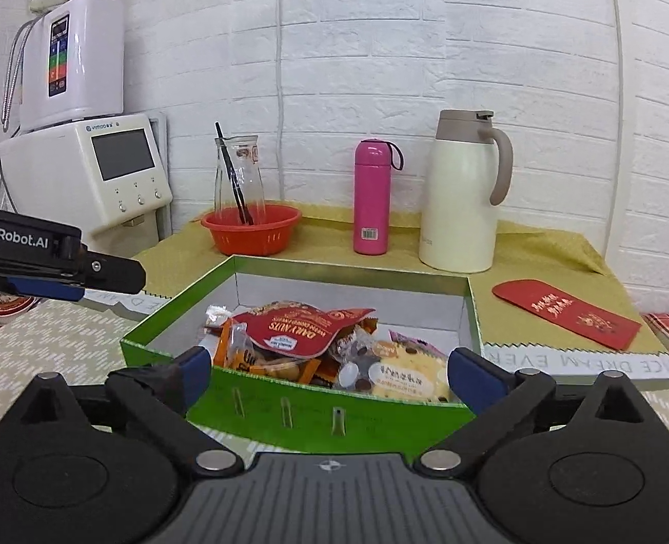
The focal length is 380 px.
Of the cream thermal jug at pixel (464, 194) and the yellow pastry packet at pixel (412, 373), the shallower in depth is the yellow pastry packet.
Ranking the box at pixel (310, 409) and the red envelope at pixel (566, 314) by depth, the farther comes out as the red envelope.
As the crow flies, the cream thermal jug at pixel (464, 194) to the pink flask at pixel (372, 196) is 158 mm.
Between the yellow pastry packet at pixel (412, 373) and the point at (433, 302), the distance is 166 mm.
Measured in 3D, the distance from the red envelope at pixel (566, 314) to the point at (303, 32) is 664 mm.
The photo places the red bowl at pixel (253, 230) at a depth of 607 mm.
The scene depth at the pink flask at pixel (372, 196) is 640 mm.
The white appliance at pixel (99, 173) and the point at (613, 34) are 1020 mm apart.
